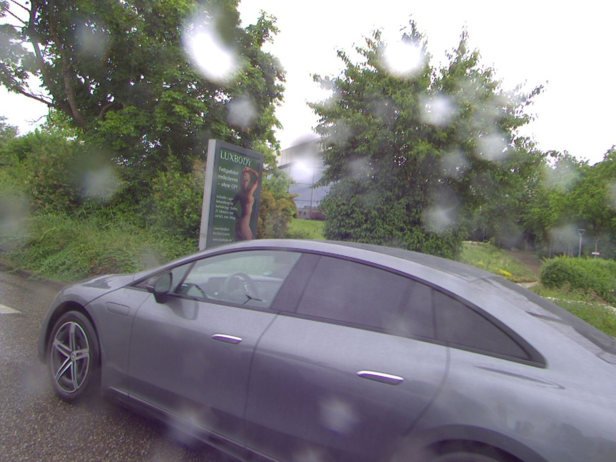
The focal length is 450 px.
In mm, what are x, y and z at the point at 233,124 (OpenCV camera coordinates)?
(-2205, -3060, 13413)

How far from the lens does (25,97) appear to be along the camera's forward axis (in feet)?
44.8

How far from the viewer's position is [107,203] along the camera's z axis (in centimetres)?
1079

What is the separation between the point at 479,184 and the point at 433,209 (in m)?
0.90

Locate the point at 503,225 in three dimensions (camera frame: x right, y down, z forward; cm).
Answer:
(3288, -86, 7392)

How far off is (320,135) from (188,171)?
461 cm

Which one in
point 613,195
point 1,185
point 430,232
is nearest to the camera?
point 430,232

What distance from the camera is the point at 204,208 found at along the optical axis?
9811 millimetres

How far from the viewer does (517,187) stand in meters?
7.26

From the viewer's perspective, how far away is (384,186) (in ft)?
24.7

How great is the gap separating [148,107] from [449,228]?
9.79 m

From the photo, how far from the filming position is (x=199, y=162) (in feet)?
36.0

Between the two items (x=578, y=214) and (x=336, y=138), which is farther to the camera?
(x=578, y=214)

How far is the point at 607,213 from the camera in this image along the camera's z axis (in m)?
35.5

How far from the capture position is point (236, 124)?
44.7 feet

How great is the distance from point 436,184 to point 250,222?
381 centimetres

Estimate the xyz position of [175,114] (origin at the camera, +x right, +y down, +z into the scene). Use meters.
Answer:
(-2.99, -2.54, 10.23)

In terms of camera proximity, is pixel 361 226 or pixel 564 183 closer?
pixel 361 226

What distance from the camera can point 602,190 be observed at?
35.7 metres

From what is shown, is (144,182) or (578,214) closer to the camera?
(144,182)

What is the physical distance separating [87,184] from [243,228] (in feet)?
17.5

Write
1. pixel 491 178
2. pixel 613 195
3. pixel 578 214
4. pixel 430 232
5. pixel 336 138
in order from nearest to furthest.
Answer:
pixel 491 178
pixel 430 232
pixel 336 138
pixel 613 195
pixel 578 214

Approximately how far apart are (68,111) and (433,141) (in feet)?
35.4
